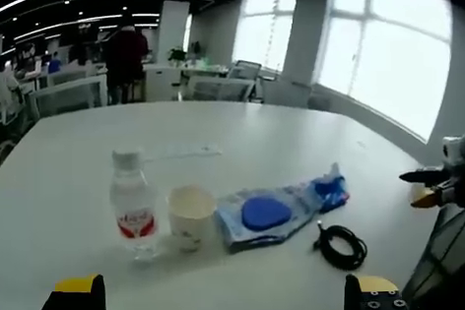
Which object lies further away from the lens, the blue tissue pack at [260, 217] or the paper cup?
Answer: The blue tissue pack
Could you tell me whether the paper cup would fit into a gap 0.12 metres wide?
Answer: Yes
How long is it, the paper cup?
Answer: Approx. 0.103 metres
